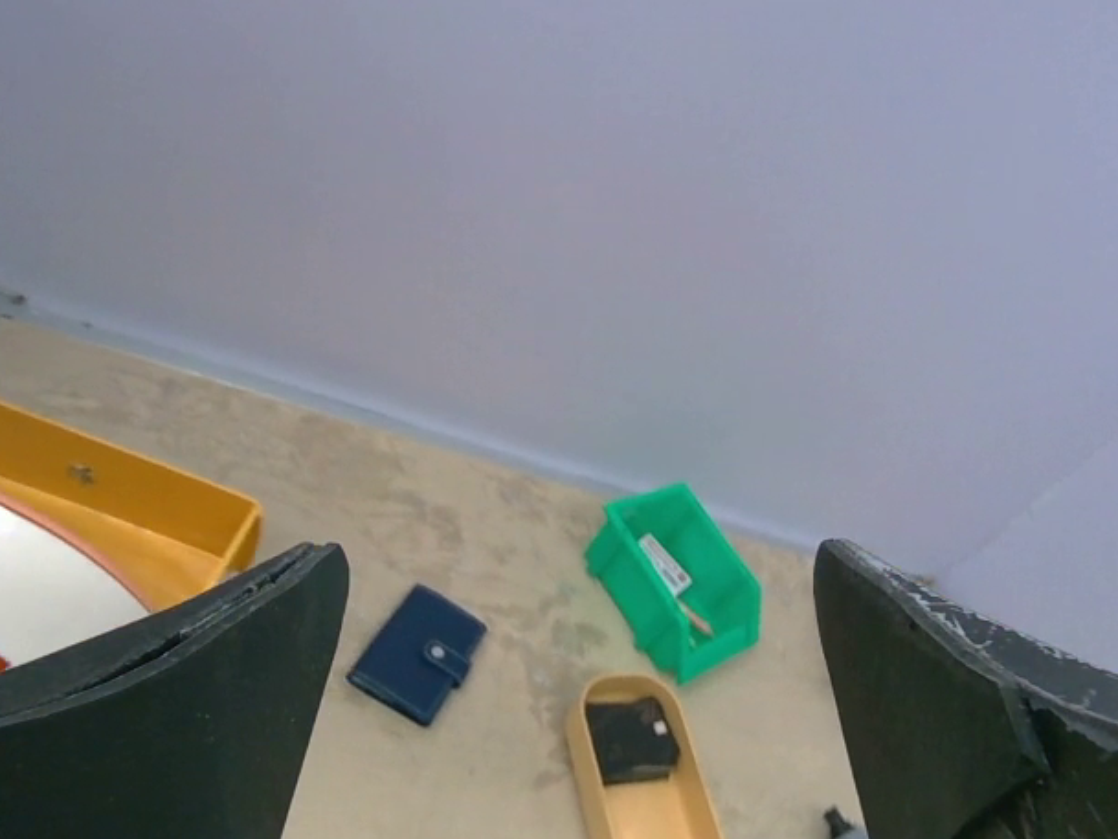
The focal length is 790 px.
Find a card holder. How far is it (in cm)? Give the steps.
Pixel: (415, 661)
Edges: (388, 703), (454, 604)
Size in the image = sqrt((454 - 388)^2 + (703 - 604)^2) = 119 px
True size: about 10.1 cm
Depth = focal length * true size / size in the image = 790 * 10.1 / 119 = 67.1 cm
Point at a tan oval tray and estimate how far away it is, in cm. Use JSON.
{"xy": [648, 817], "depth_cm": 65.6}
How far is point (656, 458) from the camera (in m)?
0.92
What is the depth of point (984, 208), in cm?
71.3
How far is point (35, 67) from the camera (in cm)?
58.8
